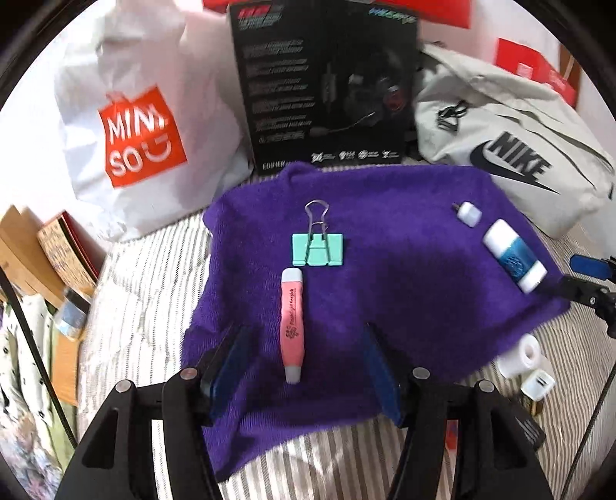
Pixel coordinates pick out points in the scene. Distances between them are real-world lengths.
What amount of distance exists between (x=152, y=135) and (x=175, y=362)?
0.192 m

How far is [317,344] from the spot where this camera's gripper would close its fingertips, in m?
0.039

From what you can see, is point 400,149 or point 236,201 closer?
point 236,201

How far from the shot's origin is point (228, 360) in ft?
0.269

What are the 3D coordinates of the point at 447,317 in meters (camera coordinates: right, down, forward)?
(0.116, 0.042, 0.164)

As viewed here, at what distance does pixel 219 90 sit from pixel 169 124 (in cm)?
9.2

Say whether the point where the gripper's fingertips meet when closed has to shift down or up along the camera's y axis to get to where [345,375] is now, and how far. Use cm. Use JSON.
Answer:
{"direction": "down", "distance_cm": 3.9}

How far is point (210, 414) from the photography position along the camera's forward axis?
0.060m

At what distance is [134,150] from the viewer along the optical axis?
0.485 feet

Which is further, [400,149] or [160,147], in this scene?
[400,149]

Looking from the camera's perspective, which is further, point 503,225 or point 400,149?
point 400,149

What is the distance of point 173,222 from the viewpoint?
0.263m

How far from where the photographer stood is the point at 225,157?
0.239 m

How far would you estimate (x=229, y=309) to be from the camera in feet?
0.514

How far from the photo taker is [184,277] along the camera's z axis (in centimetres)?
21.2

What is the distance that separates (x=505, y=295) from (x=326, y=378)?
18.8 cm

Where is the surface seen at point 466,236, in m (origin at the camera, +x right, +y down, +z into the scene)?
(0.175, -0.033, 0.211)

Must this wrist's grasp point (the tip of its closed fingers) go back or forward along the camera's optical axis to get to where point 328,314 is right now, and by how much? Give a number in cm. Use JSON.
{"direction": "forward", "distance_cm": 4.5}

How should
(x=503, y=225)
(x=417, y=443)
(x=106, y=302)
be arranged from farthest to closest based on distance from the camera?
(x=106, y=302), (x=503, y=225), (x=417, y=443)

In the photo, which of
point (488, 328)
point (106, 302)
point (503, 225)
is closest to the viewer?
point (488, 328)

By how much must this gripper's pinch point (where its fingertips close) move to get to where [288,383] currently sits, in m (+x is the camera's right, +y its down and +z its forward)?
(-0.011, 0.042, 0.012)

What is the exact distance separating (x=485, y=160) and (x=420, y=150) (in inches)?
4.30

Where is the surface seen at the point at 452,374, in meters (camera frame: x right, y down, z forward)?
(0.109, 0.080, 0.137)

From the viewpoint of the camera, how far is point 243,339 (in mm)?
102

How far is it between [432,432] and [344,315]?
0.421 feet

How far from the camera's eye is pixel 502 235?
0.563 feet
